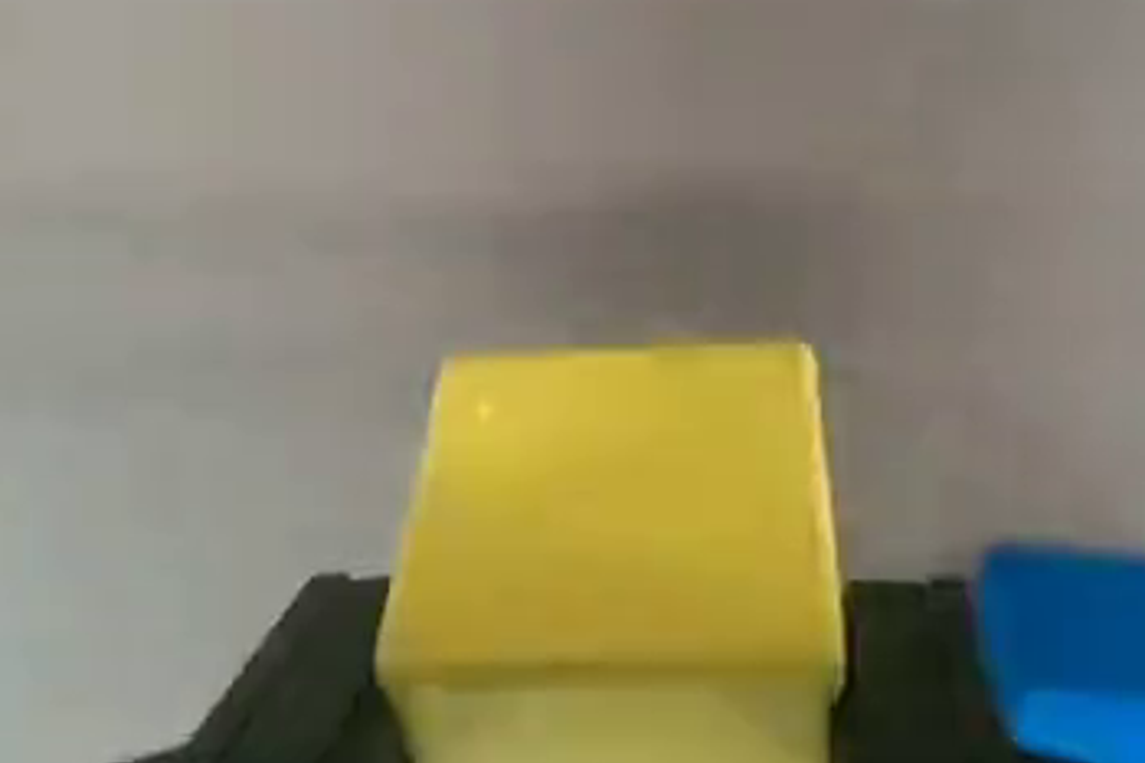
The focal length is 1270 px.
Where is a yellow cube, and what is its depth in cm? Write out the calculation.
Position in the image: (623, 558)
Opposite edges: (384, 615), (842, 615)
Size in the image = 842 − 384 = 458 px
Physical size ≈ 4.5 cm
Depth = focal length × physical size / size in the image = 1270 × 4.5 / 458 = 12.5 cm
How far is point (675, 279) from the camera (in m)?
0.288
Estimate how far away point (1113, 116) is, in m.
0.266
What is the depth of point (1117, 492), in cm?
31.8
